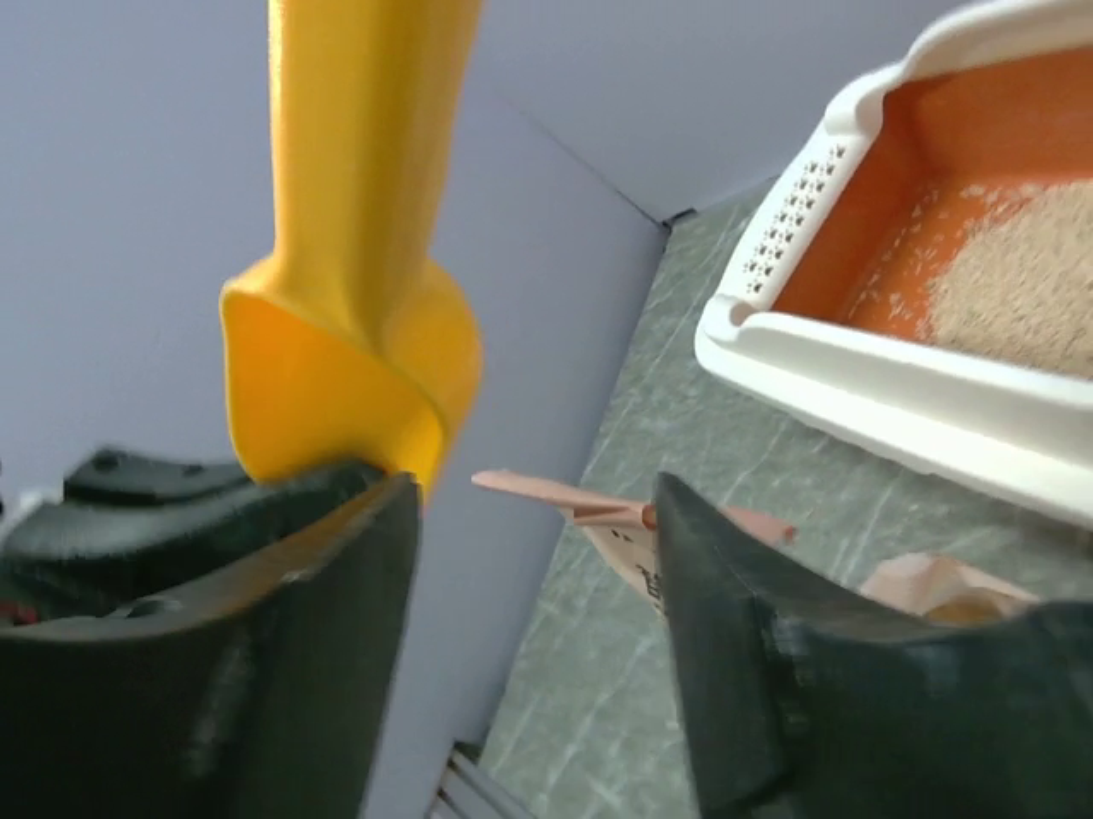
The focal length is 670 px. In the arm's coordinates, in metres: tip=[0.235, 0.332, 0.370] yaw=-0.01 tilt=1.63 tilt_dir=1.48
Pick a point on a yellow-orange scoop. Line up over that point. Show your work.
Yellow-orange scoop: at (350, 336)
Spot straight below the gripper: right of the image
Error right in the image ≈ -0.004 m
Error up in the image ≈ 0.021 m
Image right, in the arm's axes = (cos(yaw), sin(yaw)) = (cos(-0.01), sin(-0.01)) = (1.000, -0.010)
Image up, in the arm's axes = (-sin(yaw), cos(yaw)) = (0.010, 1.000)
Move = error right × image right + error up × image up = -0.004 × (1.000, -0.010) + 0.021 × (0.010, 1.000) = (-0.004, 0.021) m
Goal = tip + move = (0.235, 0.332) + (-0.004, 0.021) = (0.231, 0.353) m
Distance to move = √((-0.004)² + 0.021²) = 0.021 m
Lined up to begin with (within 0.02 m)? 0.021 ≥ 0.02, so no
